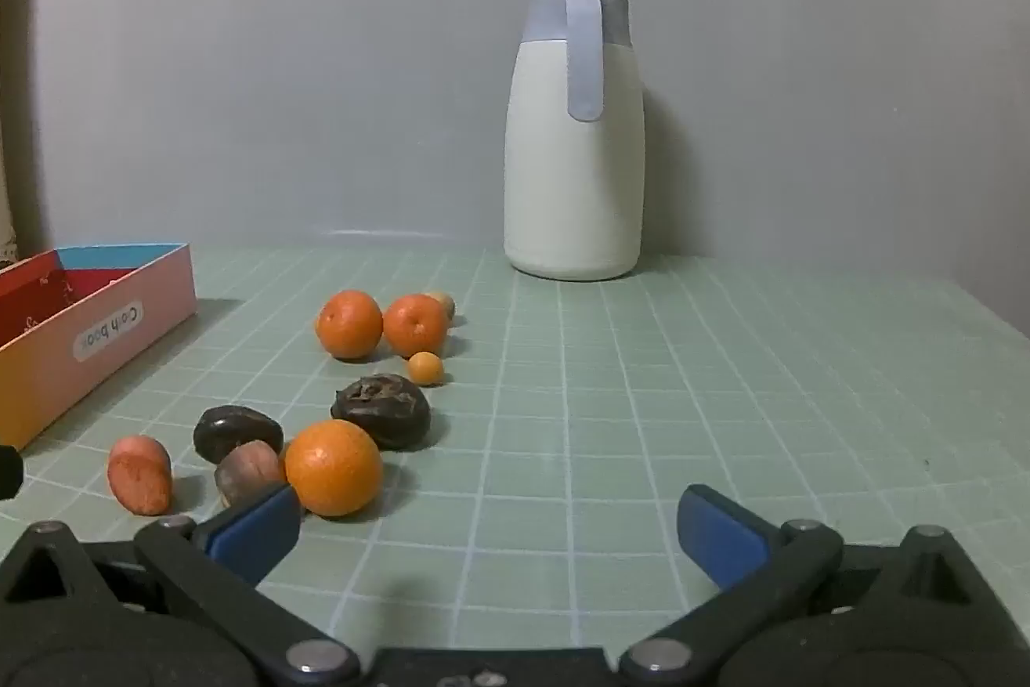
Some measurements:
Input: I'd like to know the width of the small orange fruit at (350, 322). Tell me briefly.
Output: Somewhere near 44 mm.
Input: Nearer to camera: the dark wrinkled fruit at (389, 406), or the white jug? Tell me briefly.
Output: Looks like the dark wrinkled fruit.
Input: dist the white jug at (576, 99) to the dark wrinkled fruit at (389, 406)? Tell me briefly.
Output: 286 mm or so.
